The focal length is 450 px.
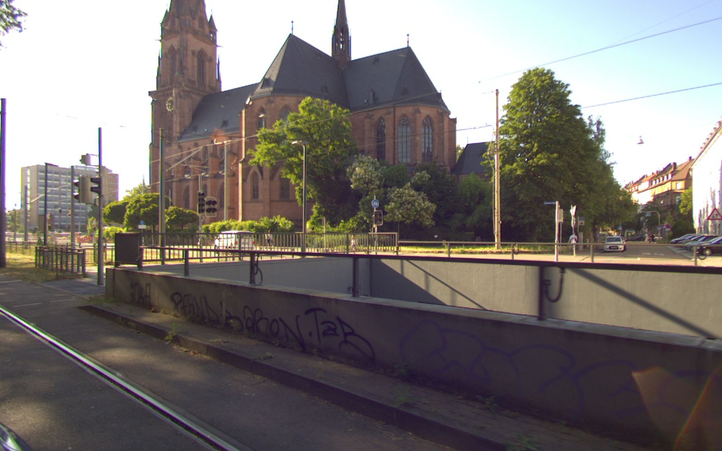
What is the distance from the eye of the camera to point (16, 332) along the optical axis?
9.06 meters

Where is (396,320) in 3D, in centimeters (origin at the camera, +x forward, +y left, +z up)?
(1417, -115, -293)

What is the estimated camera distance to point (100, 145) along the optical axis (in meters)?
13.5

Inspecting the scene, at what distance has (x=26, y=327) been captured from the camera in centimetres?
954

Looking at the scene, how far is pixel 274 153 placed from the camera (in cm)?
5242

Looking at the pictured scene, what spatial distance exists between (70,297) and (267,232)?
37998 millimetres

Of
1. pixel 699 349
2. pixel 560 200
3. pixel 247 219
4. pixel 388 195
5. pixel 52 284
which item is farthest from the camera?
pixel 247 219

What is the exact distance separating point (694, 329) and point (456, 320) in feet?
18.2

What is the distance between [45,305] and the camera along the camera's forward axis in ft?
41.4

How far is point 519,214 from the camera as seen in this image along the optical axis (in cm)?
3812

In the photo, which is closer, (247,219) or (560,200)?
(560,200)

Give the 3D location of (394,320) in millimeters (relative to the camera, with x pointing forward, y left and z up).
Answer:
(14212, -1073, -2931)

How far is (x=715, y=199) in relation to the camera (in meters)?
65.5

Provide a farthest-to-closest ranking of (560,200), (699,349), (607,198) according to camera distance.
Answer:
(607,198) > (560,200) > (699,349)

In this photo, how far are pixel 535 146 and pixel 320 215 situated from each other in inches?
958

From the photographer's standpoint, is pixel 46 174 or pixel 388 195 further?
pixel 388 195

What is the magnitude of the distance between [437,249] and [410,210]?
17.2ft

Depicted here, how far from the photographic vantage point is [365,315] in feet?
48.9

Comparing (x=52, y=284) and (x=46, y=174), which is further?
(x=46, y=174)

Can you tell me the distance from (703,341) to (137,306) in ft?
35.7

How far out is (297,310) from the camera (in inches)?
507

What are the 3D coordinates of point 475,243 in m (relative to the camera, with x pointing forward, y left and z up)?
(45.69, -11.78, -1.79)

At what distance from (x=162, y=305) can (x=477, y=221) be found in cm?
4766
